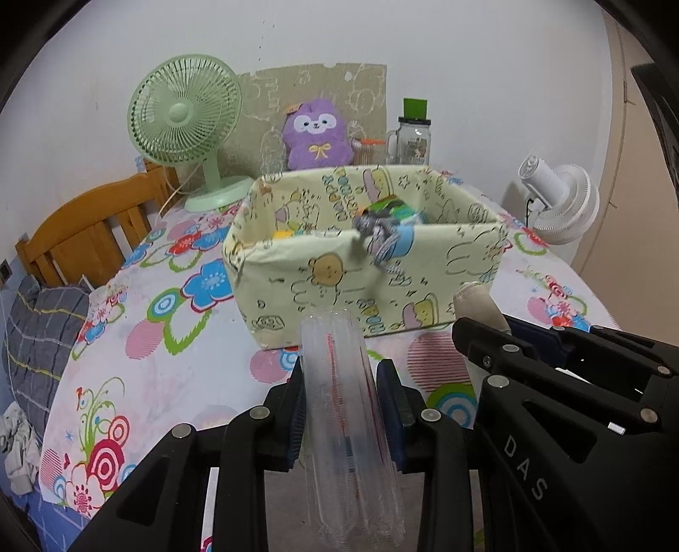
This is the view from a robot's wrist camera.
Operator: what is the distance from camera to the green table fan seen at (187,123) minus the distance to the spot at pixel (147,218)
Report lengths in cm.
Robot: -28.1 centimeters
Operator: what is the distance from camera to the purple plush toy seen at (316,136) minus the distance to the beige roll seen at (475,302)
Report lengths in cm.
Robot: 32.8 centimeters
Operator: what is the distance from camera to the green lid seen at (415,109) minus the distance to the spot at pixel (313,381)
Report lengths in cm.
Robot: 30.7 centimeters
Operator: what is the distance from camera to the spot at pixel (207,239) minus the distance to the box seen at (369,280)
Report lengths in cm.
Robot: 19.5 centimeters
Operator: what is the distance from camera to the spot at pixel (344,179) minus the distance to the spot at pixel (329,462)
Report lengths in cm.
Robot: 17.4 centimeters
